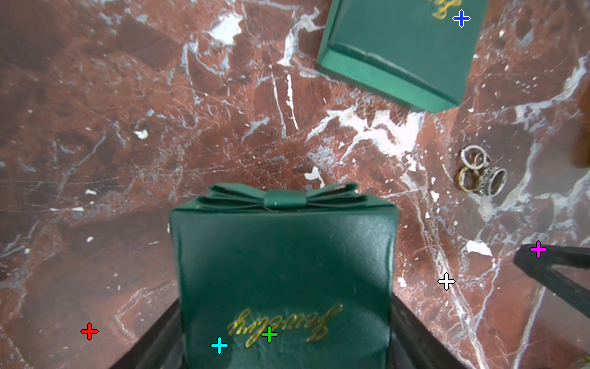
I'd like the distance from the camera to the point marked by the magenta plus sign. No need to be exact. The distance between the lens and the point marked by the magenta plus sign is 5 inches.
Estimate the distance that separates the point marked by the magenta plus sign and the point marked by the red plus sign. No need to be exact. The real-world distance between the point marked by the magenta plus sign and the point marked by the red plus sign is approximately 11 inches.
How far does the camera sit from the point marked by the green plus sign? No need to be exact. From where the picture was taken, the point marked by the green plus sign is about 3 inches away.
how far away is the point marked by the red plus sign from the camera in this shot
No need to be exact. The range from the camera to the point marked by the red plus sign is 5 inches.
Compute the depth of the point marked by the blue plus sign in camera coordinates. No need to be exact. The camera is separated from the point marked by the blue plus sign by 4 inches.
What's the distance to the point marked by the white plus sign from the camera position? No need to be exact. From the look of it, the point marked by the white plus sign is 7 inches from the camera.
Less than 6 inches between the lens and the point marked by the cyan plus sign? Yes
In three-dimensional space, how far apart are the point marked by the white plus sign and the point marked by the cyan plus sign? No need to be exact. In the real scene, the point marked by the white plus sign and the point marked by the cyan plus sign are separated by 7 inches, point to point.
